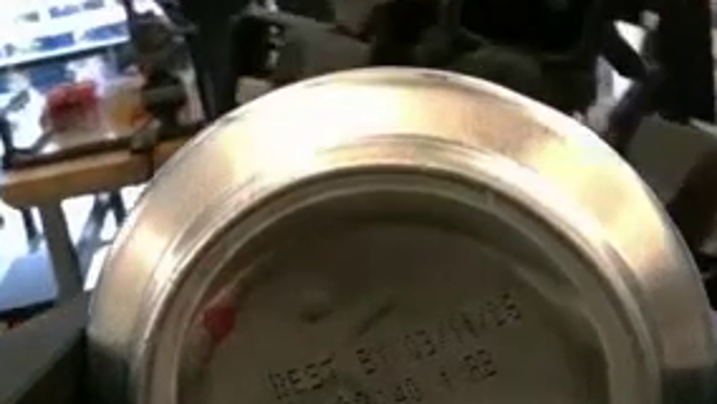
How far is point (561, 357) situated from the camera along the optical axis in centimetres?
8.2

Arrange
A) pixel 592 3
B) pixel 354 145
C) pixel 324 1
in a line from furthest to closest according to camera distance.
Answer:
pixel 324 1 > pixel 592 3 > pixel 354 145

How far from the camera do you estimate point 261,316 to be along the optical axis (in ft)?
0.265

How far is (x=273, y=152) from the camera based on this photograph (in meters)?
0.078

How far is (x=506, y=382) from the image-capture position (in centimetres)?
8.2

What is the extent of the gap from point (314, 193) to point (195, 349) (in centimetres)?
2.0

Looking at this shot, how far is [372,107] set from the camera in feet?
0.257

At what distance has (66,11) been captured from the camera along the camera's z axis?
407.4 cm

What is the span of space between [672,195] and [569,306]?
16.3 centimetres

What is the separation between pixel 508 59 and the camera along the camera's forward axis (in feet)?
0.873

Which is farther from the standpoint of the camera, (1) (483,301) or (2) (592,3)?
(2) (592,3)

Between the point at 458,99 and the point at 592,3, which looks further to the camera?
the point at 592,3

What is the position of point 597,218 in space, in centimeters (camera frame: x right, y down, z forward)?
(2.2, 0.2, 7.8)

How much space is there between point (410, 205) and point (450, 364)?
0.017 m

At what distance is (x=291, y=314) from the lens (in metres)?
0.081

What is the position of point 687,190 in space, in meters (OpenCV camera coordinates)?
(0.090, -0.003, 0.230)

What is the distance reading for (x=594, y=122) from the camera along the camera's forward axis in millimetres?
263

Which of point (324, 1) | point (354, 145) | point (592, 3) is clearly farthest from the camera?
point (324, 1)

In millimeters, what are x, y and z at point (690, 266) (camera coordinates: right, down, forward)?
(32, 6, 83)

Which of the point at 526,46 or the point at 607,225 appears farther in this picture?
the point at 526,46

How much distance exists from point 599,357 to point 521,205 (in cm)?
1.7

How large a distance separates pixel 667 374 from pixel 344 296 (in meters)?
0.031

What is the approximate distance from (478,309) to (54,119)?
2494 millimetres
